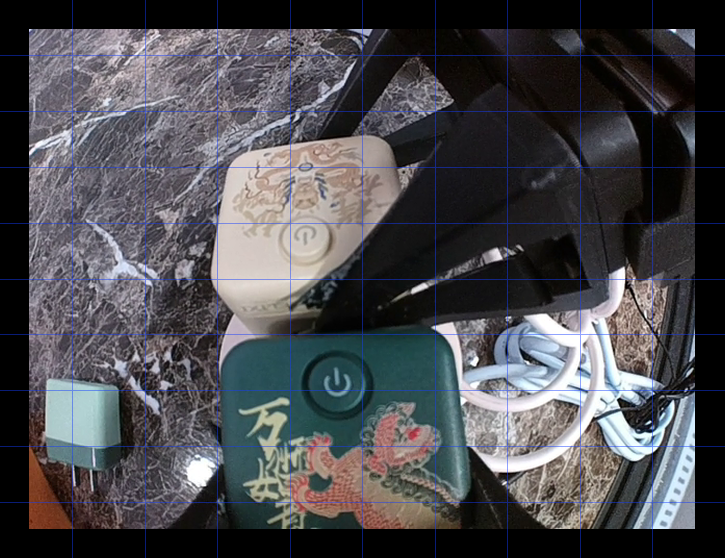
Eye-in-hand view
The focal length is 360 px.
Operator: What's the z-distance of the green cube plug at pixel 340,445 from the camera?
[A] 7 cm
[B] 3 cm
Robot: A
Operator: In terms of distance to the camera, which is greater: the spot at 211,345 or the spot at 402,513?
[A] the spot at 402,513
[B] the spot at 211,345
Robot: B
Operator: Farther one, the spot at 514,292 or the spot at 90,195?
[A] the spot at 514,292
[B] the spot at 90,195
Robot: B
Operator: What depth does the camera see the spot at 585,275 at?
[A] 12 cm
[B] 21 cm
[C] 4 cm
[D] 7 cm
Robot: D
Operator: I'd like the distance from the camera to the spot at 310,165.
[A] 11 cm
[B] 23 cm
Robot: A
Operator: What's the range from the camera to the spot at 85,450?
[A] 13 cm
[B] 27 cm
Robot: A
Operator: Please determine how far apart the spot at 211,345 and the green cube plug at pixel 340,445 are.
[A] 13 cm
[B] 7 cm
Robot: A
